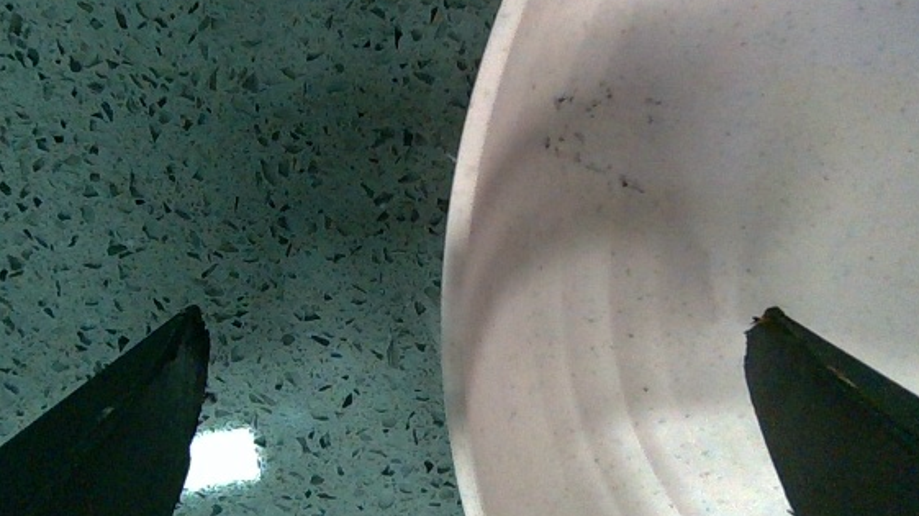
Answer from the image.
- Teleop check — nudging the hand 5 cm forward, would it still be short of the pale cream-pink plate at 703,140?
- No
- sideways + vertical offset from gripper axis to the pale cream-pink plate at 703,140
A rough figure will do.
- Right: 4 cm, up: 2 cm
